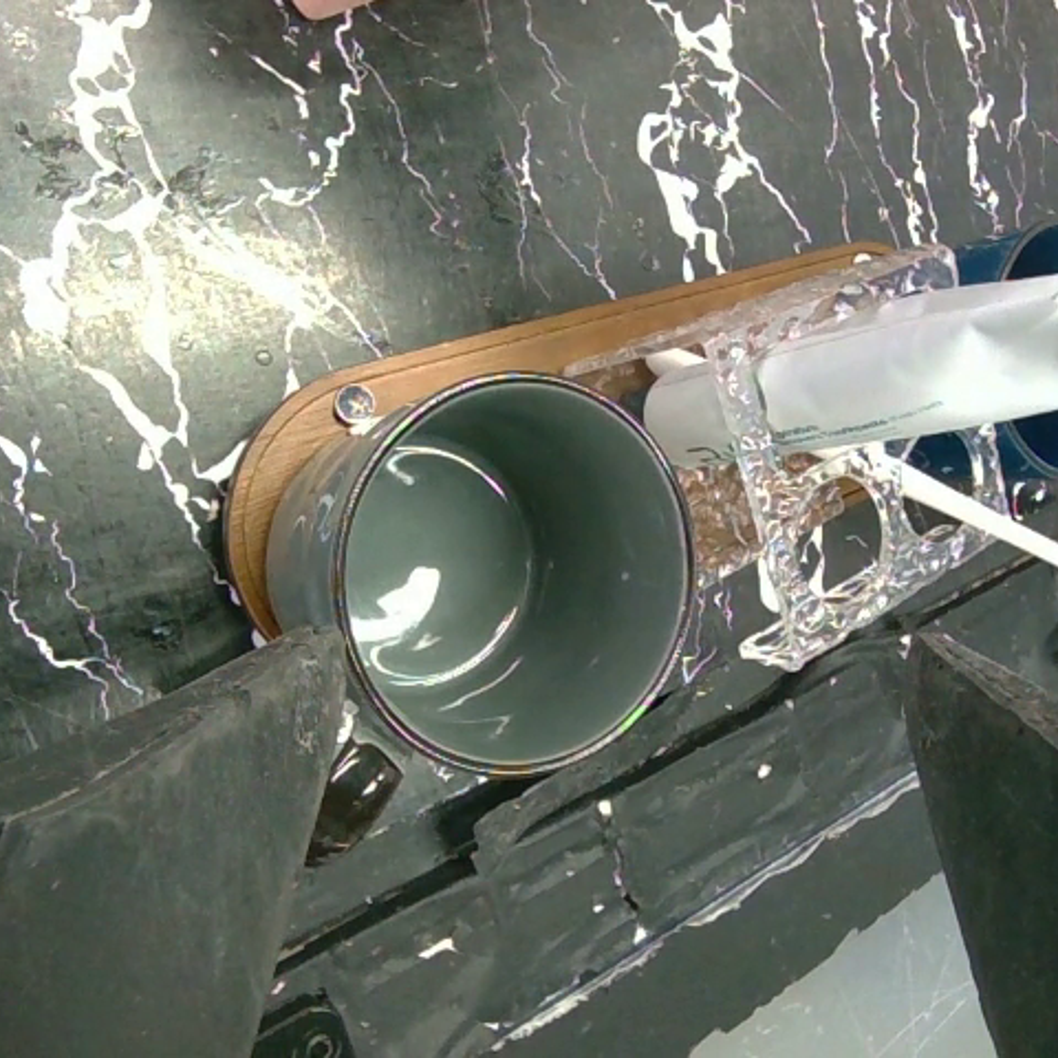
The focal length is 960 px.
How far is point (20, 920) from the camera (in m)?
0.072
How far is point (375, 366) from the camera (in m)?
0.281
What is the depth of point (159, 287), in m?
0.274
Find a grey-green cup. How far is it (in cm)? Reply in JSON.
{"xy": [479, 530], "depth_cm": 29.0}
